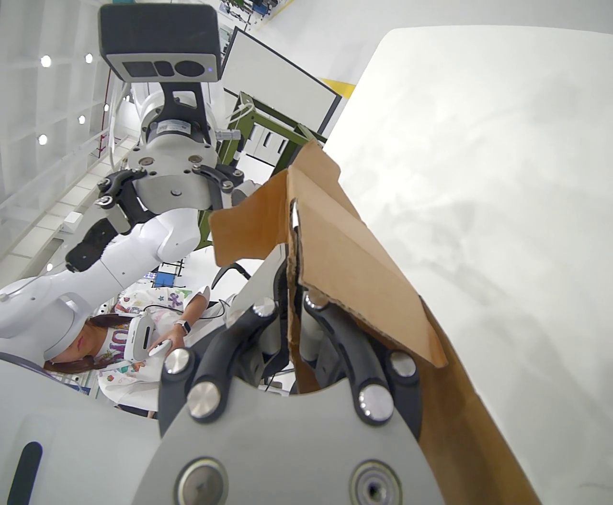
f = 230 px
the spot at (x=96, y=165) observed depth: 5434 mm
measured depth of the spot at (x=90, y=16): 4125 mm
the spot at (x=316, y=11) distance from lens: 2665 mm
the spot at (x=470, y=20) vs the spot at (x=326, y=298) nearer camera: the spot at (x=326, y=298)
